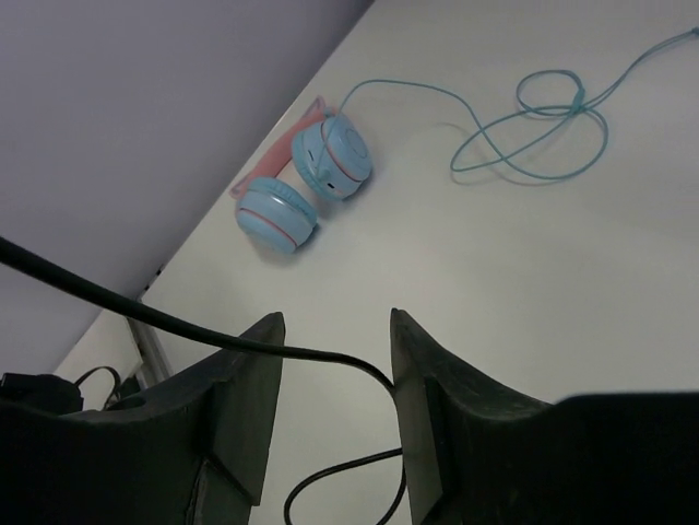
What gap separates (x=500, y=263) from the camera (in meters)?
0.318

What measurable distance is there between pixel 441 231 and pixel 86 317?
0.582 m

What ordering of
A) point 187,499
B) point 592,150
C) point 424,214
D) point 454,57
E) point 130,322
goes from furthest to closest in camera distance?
point 130,322
point 454,57
point 424,214
point 592,150
point 187,499

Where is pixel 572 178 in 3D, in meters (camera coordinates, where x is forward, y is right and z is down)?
(0.315, 0.163, -0.064)

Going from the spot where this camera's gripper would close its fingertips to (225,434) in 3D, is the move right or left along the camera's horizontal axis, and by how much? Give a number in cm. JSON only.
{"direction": "left", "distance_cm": 1.7}

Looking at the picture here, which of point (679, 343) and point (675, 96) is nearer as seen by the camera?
point (679, 343)

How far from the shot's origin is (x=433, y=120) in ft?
1.420

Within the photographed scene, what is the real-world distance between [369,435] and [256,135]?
1.725ft

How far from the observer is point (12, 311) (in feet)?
1.971

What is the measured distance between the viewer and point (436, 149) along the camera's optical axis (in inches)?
16.21

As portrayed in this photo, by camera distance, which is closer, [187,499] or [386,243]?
[187,499]

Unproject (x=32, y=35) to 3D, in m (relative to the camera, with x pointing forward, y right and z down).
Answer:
(0.495, -0.370, -0.266)

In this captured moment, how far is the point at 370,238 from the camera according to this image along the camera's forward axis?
0.406 metres

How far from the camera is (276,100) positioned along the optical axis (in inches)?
26.87

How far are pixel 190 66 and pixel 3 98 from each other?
0.731 ft

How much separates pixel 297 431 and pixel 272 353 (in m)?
0.266

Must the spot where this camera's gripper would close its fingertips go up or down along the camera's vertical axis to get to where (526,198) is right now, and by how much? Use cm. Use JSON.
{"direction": "up", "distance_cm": 7.1}

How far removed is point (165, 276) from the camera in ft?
2.004

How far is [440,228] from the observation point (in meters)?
0.365

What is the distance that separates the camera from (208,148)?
655 millimetres

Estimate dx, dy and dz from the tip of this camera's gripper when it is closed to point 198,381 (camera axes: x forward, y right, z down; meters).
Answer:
(-0.063, -0.025, 0.004)

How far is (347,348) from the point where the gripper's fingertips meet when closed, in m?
0.220

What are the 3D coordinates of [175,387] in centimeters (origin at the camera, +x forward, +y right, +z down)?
(8.3, -3.4, 2.4)

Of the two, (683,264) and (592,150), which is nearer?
(683,264)

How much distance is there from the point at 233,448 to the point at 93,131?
24.33 inches

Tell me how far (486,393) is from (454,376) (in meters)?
0.010

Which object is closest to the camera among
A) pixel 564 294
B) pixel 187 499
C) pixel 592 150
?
pixel 187 499
